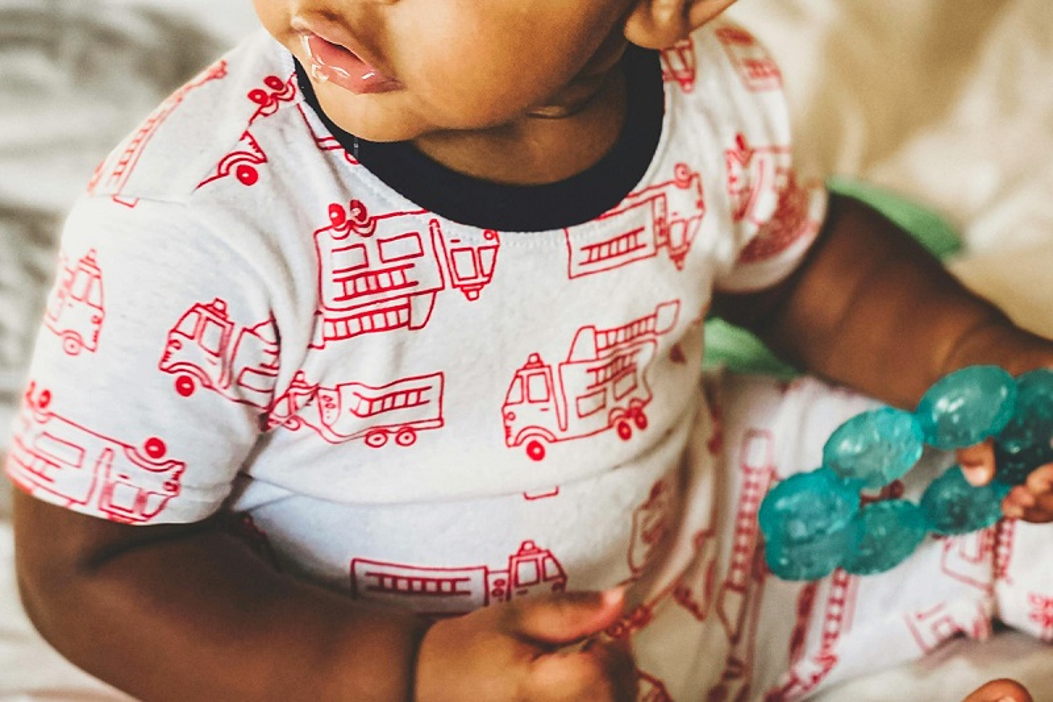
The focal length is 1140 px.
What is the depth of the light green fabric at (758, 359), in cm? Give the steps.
Edges: (703, 368), (923, 203)
Real span: about 21.6 cm
Span in the image = sqrt((923 - 703)^2 + (368 - 203)^2) = 275 px
Distance from the camera = focal length * real span / span in the image = 1140 * 21.6 / 275 = 89.5 cm
